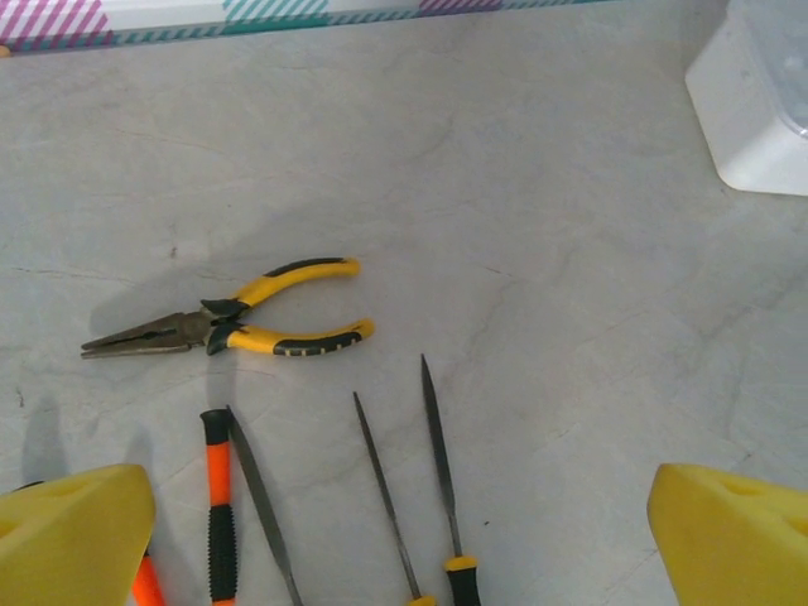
In a straight line, how far is the case seen at (758, 114) from the fingertips in centimetres? Return JSON. Answer: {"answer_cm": 42.6}
Is the gripper going to be short of the yellow-handled pliers seen at (234, 322) even after moving 11 cm in the direction it points? Return JSON. Answer: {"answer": true}
is the yellow-handled pliers seen at (234, 322) on the gripper's right side
Return JSON. Answer: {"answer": false}
